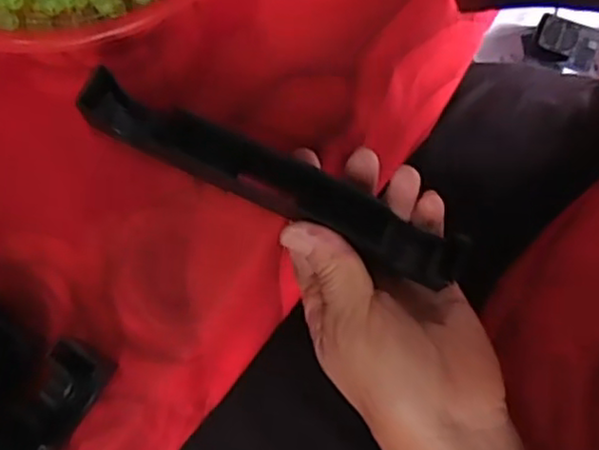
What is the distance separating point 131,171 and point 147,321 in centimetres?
8.1

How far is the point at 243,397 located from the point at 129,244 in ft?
0.357

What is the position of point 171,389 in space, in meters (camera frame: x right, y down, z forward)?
(-0.065, 0.084, 0.355)

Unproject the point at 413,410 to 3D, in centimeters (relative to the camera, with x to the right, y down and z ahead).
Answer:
(4.8, 7.8, 29.2)

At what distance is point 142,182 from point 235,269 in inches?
2.72

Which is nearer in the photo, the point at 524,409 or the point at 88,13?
the point at 524,409

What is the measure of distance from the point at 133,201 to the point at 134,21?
9.5cm

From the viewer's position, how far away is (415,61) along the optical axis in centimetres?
38.9

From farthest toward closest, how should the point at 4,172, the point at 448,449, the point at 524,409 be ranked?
the point at 4,172 → the point at 524,409 → the point at 448,449

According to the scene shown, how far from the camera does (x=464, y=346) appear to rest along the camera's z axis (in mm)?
315

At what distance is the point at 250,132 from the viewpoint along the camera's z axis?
0.382 meters

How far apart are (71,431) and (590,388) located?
9.53 inches

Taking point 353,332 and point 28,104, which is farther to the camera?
point 28,104

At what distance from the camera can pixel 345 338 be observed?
30.9 centimetres

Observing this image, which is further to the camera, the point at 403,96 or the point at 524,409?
the point at 403,96

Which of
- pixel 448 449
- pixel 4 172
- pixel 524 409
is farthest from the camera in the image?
pixel 4 172

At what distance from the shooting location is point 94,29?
0.370 metres

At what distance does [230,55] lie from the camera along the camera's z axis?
1.287ft

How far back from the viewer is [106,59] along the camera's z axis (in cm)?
39.0

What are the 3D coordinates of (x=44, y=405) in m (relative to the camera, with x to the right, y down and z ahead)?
(-0.119, 0.085, 0.325)

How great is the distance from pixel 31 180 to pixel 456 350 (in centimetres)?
24.0

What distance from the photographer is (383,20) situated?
39.0 cm

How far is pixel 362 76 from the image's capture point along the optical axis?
0.380 m
